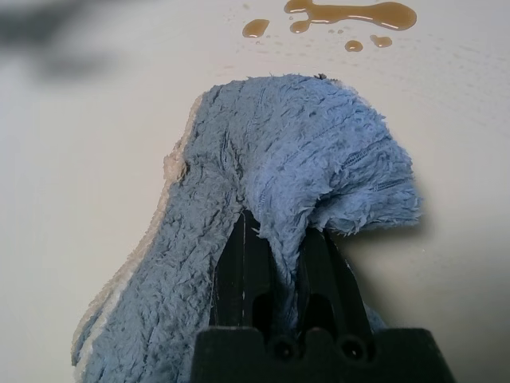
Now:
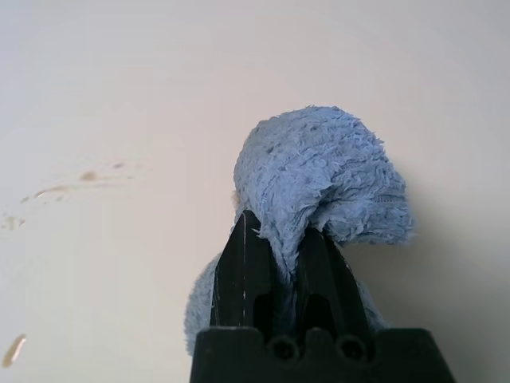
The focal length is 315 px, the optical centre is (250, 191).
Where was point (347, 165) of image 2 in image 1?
moved
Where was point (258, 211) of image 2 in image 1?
moved
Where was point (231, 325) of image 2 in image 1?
on the gripper
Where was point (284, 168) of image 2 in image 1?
moved
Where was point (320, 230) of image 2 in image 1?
on the gripper
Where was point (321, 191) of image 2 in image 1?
moved
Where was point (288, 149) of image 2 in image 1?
moved
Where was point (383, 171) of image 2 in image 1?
moved
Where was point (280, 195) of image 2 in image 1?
moved
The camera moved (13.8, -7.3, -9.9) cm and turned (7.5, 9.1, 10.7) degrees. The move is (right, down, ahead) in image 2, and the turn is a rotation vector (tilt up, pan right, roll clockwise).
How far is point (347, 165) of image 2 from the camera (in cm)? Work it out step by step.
Same point in image 1: it moved, so can't triangulate
Depth ≈ 10.0 cm
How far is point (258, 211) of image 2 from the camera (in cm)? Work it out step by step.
Same point in image 1: it moved, so can't triangulate
Depth ≈ 10.3 cm
